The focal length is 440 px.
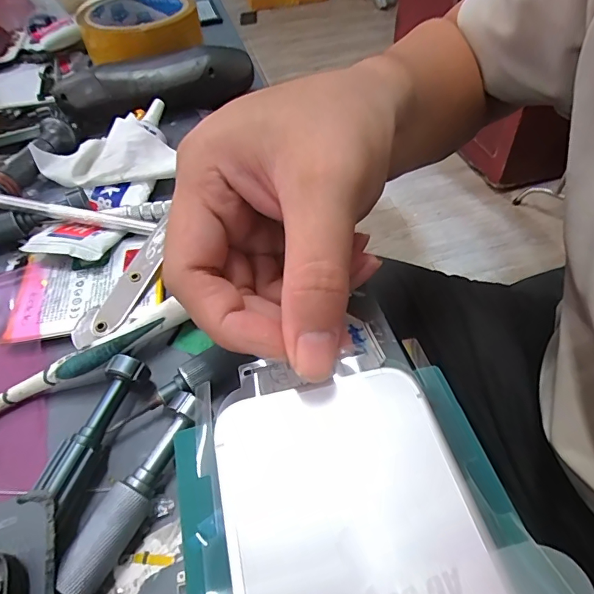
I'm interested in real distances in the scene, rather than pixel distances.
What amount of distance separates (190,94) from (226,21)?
0.178 metres

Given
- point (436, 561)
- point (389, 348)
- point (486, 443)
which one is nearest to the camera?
point (436, 561)

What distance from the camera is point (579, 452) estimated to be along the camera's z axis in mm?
319

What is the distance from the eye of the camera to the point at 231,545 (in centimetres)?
13.0

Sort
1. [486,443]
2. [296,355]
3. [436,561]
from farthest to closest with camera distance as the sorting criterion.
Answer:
[486,443], [296,355], [436,561]

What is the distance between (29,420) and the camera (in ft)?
0.636

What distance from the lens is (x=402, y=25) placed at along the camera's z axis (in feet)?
4.978

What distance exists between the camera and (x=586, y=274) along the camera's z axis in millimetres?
293

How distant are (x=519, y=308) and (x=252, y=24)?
253.9cm

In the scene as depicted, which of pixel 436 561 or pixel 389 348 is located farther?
pixel 389 348

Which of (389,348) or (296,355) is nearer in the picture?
(296,355)

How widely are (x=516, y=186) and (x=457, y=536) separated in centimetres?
142.4

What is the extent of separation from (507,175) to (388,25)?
140.2 centimetres

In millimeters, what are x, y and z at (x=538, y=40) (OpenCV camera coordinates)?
(158, -167, 286)

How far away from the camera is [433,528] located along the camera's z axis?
130 mm

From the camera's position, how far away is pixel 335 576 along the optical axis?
0.123 metres

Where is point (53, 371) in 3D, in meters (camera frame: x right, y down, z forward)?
(-0.104, 0.032, 0.187)

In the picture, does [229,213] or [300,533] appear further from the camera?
[229,213]

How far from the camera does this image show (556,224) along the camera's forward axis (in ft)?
4.088

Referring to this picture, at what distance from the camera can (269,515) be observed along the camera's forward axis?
5.38 inches

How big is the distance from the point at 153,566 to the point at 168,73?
0.313 meters

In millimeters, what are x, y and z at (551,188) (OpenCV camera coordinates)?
(738, -314, 1271)

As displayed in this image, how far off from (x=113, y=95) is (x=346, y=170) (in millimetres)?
247
